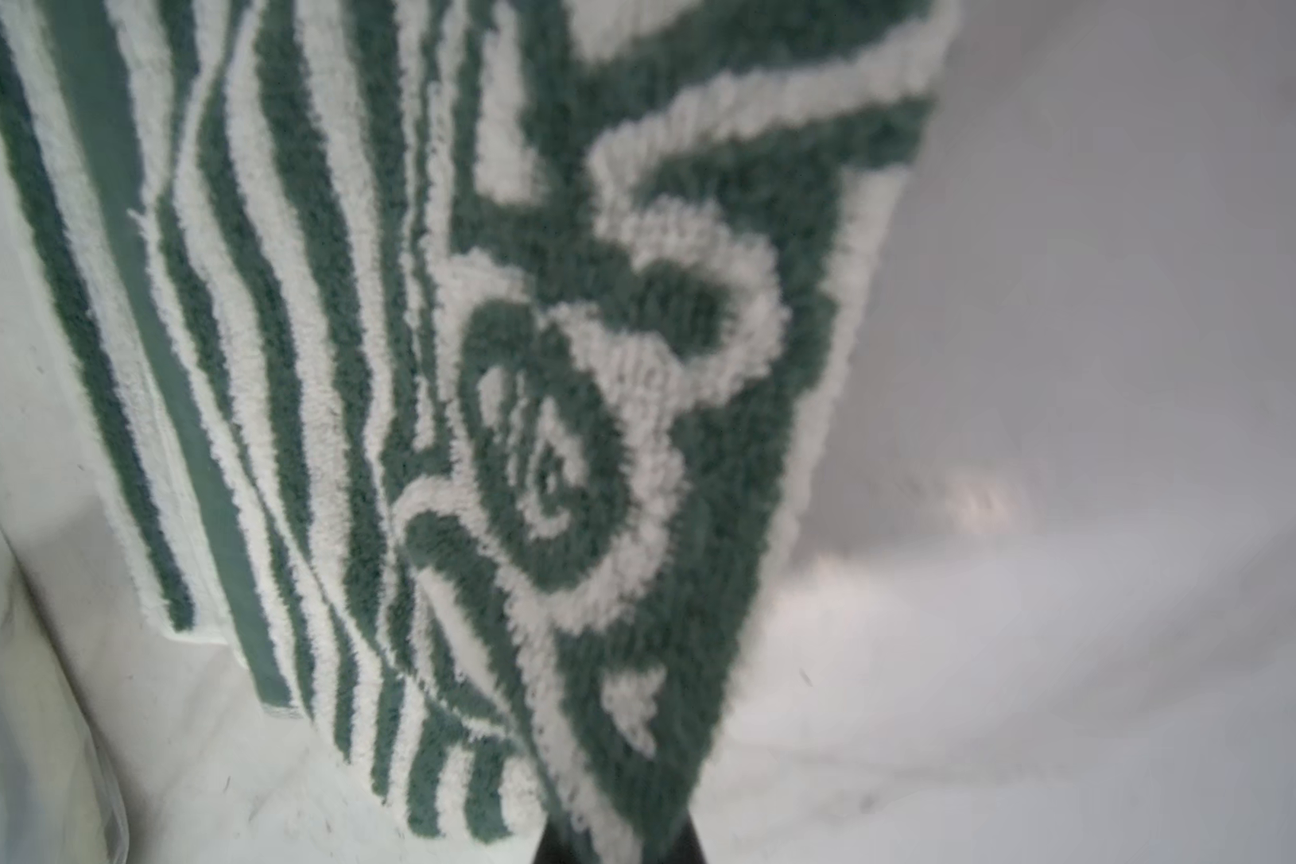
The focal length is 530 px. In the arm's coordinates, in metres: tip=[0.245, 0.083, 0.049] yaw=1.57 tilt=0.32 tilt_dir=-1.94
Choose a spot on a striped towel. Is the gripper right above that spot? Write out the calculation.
Striped towel: at (330, 249)
Spot straight below the gripper: (670, 646)
Error right in the picture ≈ -0.062 m
Error up in the picture ≈ 0.083 m
Picture right, in the arm's axes = (cos(yaw), sin(yaw)) = (cos(1.57), sin(1.57)) = (0.001, 1.000)
Picture up, in the arm's axes = (-sin(yaw), cos(yaw)) = (-1.000, 0.001)
Move = error right · picture right + error up · picture up = -0.062 · (0.001, 1.000) + 0.083 · (-1.000, 0.001) = (-0.083, -0.062) m
Goal = tip + move = (0.245, 0.083) + (-0.083, -0.062) = (0.162, 0.021) m
Distance to move = √((-0.083)² + (-0.062)²) = 0.104 m
Lined up (within 0.02 m)? 0.104 ≥ 0.02, so no
